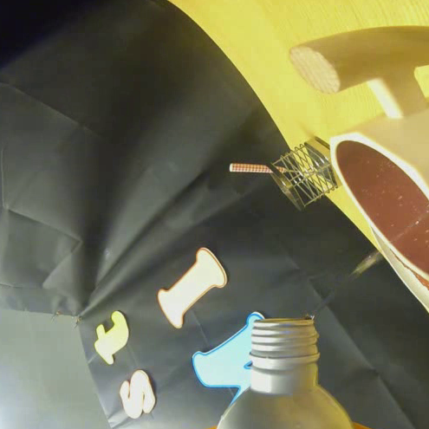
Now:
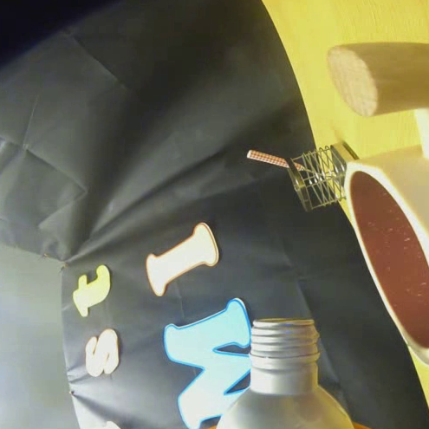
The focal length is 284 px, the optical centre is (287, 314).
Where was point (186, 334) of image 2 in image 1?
[214, 358]
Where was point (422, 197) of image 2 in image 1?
[399, 142]
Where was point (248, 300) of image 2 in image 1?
[265, 311]
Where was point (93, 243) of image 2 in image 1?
[101, 291]
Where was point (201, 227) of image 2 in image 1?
[202, 252]
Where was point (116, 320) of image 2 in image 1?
[142, 360]
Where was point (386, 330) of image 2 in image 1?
[408, 309]
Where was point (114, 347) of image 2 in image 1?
[147, 386]
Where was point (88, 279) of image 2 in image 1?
[106, 327]
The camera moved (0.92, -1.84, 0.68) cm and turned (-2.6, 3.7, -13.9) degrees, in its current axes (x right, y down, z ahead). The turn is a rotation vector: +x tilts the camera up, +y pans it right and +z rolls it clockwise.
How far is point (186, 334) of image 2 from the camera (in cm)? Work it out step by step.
In image 1: (214, 358)
Lens distortion: too large to triangulate
Depth ≈ 73.3 cm
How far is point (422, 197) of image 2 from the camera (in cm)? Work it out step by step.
In image 1: (399, 142)
Lens distortion: too large to triangulate
Depth ≈ 5.3 cm
